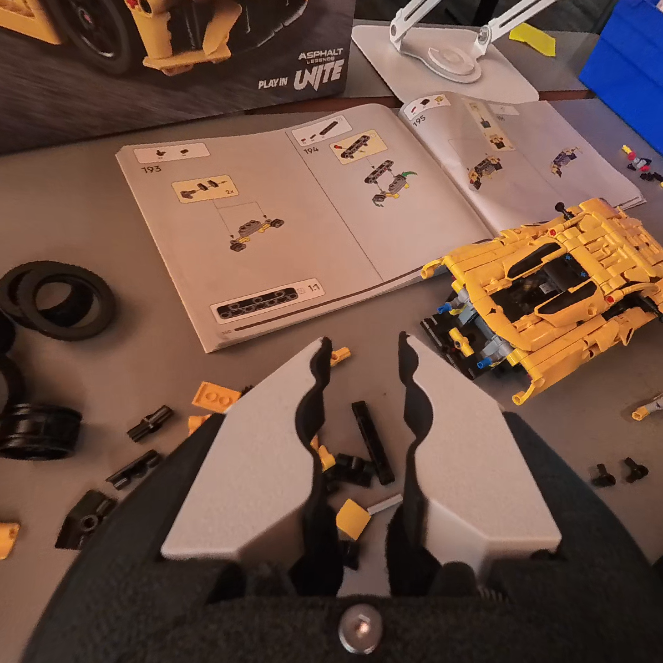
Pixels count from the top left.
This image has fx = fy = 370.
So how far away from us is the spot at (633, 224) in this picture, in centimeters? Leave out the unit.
33.0
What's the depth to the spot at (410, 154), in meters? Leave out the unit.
0.360
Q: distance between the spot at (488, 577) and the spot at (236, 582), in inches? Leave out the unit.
1.7
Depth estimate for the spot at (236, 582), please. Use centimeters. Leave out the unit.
6.0
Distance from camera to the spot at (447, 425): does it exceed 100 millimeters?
no
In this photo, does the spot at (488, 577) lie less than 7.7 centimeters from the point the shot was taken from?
yes
